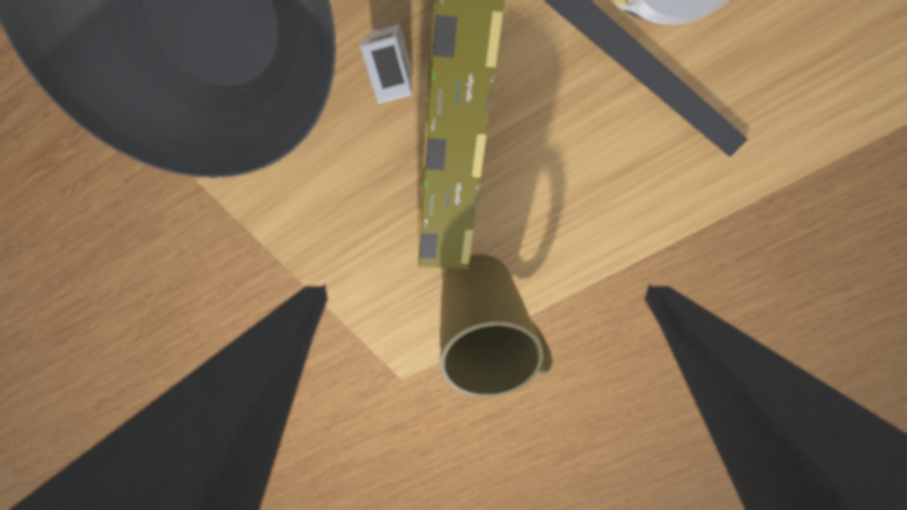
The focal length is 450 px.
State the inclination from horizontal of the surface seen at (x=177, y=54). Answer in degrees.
1°
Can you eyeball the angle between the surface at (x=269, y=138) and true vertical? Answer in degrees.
36°
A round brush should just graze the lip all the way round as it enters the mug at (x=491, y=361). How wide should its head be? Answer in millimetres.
66 millimeters
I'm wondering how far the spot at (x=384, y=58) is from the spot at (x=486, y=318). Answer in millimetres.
167 millimeters
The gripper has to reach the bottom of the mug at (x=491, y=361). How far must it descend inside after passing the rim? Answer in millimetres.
87 millimeters
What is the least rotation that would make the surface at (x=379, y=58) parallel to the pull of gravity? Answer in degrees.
90°
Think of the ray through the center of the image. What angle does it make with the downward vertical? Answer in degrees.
32°
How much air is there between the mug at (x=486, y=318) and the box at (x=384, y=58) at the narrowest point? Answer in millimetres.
145 millimeters
